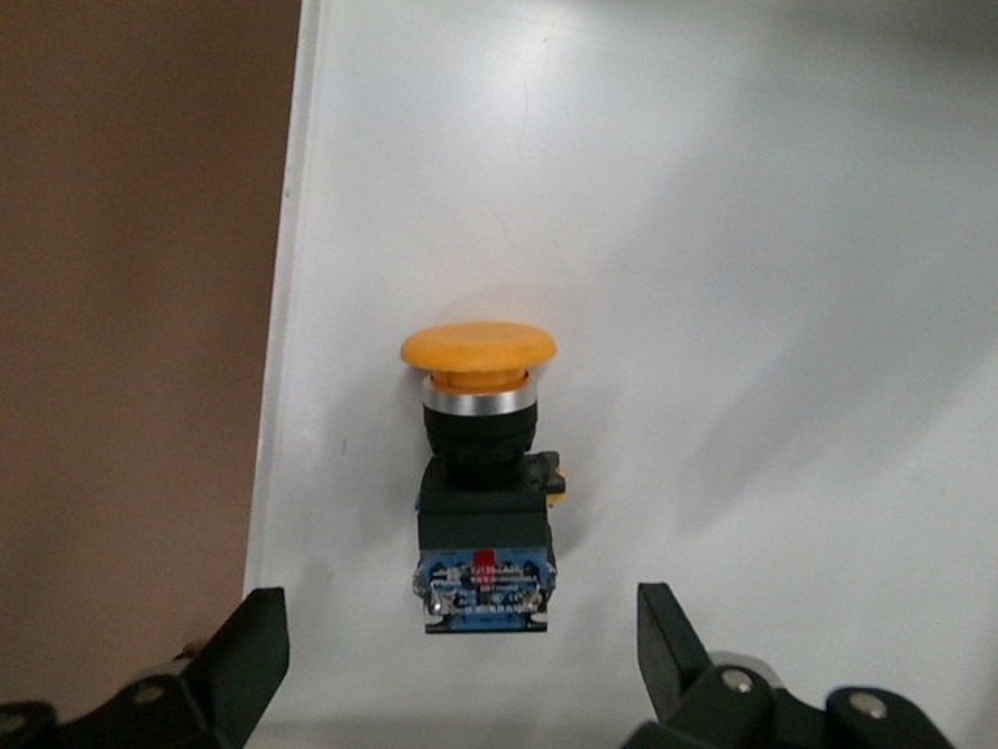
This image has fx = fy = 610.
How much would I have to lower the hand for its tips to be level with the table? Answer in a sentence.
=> The drop is 2.2 cm.
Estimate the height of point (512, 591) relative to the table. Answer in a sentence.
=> It's 3.0 cm up.
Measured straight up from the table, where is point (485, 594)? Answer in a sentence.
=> It's 3.0 cm up.
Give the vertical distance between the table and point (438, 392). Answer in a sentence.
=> Its height is 2.7 cm.
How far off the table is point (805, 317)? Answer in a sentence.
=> It's 0.0 cm up.
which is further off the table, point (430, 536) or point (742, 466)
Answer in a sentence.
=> It's point (430, 536).
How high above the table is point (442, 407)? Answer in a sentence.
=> Its height is 2.8 cm.
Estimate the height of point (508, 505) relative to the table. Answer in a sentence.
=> It's 3.1 cm up.
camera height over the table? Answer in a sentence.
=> The camera is at 16.9 cm.
